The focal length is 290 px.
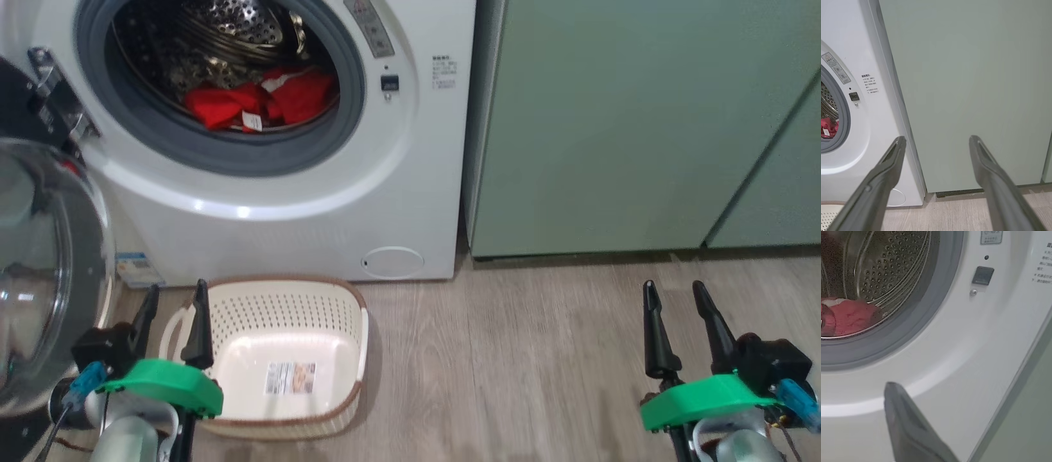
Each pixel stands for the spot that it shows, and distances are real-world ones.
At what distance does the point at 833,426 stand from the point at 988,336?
27.8 centimetres

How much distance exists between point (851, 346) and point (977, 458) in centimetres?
35.6

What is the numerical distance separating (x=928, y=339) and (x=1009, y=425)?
0.245m

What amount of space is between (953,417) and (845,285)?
0.940 feet

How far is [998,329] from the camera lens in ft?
1.509

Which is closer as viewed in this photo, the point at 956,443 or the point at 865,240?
the point at 865,240

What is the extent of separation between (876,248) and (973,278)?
144mm

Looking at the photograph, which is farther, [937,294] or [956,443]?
[956,443]

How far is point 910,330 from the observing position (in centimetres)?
44.5

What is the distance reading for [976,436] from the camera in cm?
56.6

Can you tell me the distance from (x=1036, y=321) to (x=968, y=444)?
0.805ft

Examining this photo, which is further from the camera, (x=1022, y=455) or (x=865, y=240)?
(x=1022, y=455)

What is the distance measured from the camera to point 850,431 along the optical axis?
19.21 inches

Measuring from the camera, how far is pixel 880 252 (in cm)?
45.0

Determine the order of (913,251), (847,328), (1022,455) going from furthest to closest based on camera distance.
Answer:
1. (1022,455)
2. (847,328)
3. (913,251)

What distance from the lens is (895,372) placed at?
474mm

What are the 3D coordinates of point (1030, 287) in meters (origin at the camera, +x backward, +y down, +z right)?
(-0.439, -0.074, 0.113)

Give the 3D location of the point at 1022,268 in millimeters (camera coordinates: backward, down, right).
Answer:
(-425, -95, 99)

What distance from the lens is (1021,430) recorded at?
606mm

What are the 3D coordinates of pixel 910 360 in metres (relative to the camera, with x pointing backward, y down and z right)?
(-0.471, 0.021, -0.040)

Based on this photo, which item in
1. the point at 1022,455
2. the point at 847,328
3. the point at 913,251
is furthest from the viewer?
the point at 1022,455

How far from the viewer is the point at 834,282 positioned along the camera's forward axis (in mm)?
470

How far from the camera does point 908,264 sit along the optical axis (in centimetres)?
43.7
